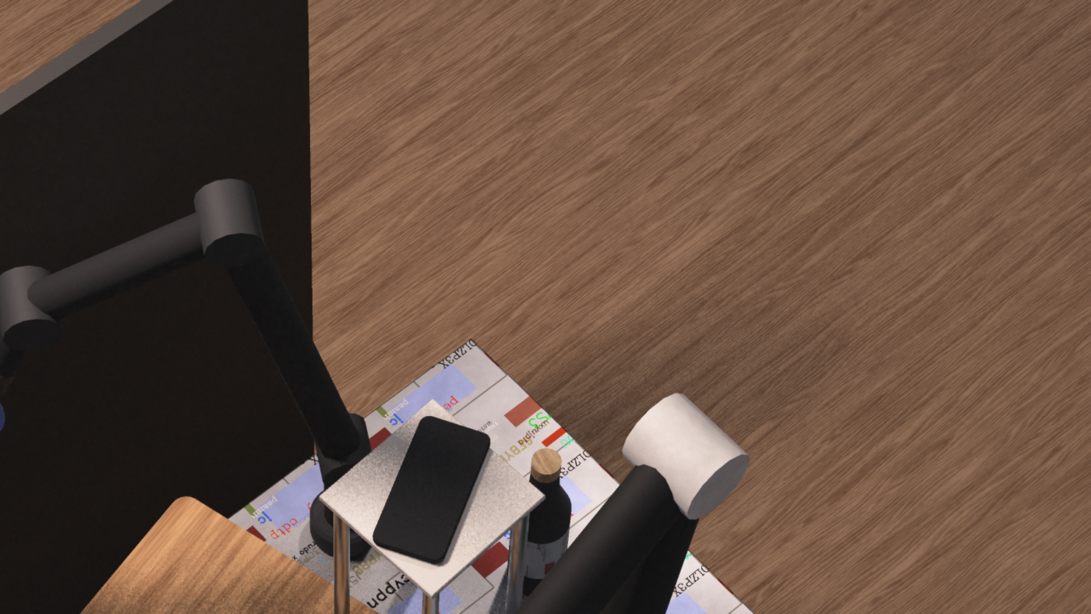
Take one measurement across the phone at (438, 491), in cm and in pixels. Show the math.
True size ~ 7.3 cm
Opposite edges: (397, 475), (466, 503)
Size in the image = sqrt((466 - 397)**2 + (503 - 475)**2) = 74 px
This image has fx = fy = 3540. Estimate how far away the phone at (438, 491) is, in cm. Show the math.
Distance = focal length * true size / size in the image = 3540 * 7.3 / 74 = 349.2 cm
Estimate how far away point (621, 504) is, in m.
2.959
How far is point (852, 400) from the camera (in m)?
4.668
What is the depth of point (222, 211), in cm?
314.6
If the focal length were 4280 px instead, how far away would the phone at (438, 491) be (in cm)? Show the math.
Distance = focal length * true size / size in the image = 4280 * 7.3 / 74 = 422.2 cm
